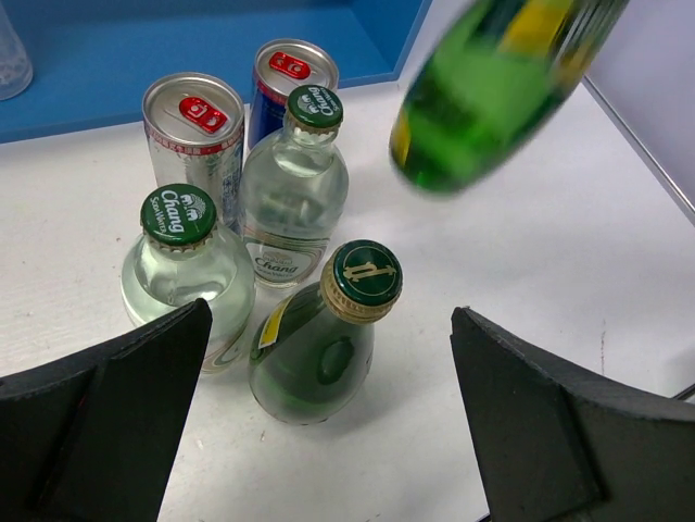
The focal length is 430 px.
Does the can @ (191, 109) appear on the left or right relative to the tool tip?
The lateral correction needed for the can @ (191, 109) is to the left.
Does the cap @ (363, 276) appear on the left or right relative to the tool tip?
The lateral correction needed for the cap @ (363, 276) is to the right.
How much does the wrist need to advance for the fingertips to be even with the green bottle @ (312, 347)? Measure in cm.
Along the tool axis, the green bottle @ (312, 347) sits beyond the tool tip by 1.1 cm.
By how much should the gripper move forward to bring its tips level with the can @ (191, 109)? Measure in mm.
Ignoring sideways offset, the can @ (191, 109) is ahead of the fingertips along the tool axis by 122 mm.
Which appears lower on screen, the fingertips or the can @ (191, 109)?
The fingertips are lower in the picture.
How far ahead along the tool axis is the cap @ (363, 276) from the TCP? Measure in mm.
The gripper's remaining advance to be level with the cap @ (363, 276) is 8 mm.
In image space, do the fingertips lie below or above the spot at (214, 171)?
In the frame, the fingertips are below the spot at (214, 171).
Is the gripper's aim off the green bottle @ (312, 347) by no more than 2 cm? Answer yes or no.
no
